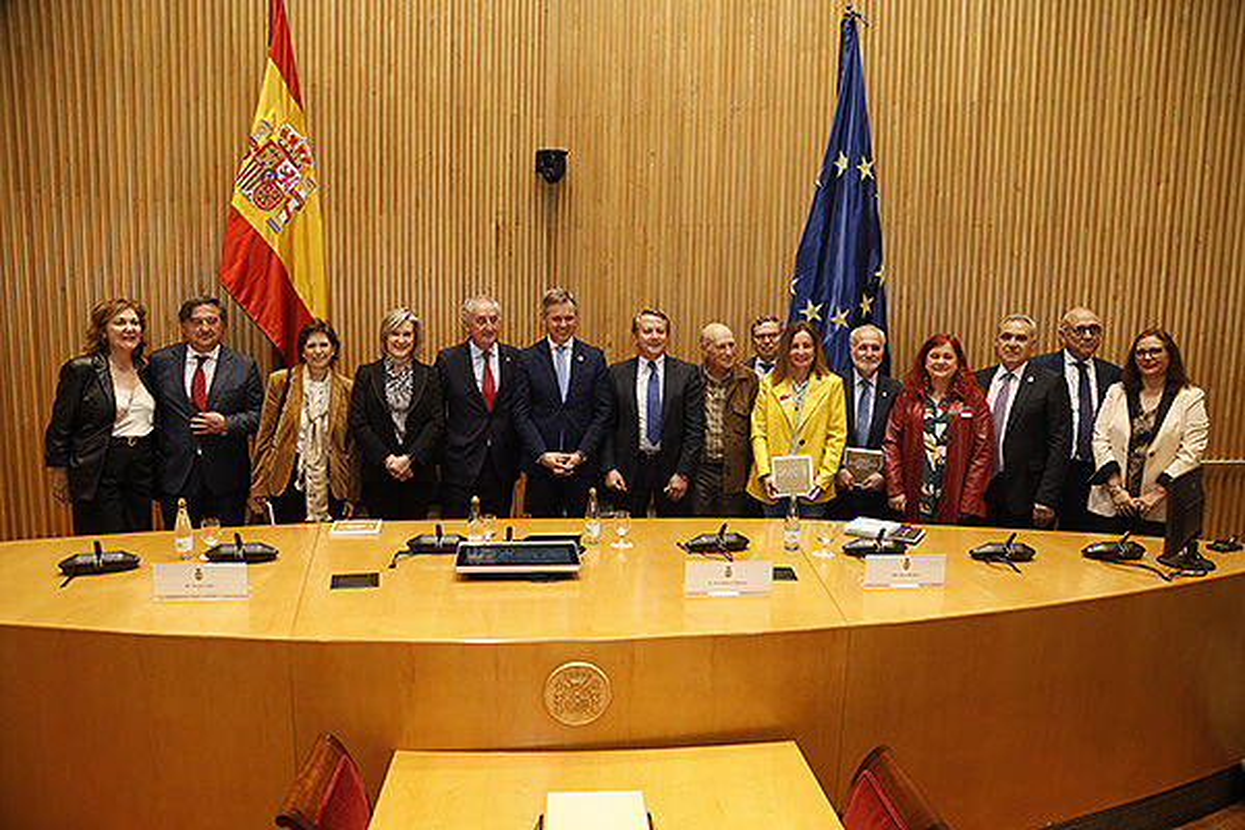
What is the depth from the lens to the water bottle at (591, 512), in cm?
299.8
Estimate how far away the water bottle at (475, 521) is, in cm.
290.3
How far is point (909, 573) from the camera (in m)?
2.566
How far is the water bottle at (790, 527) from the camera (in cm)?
296.1
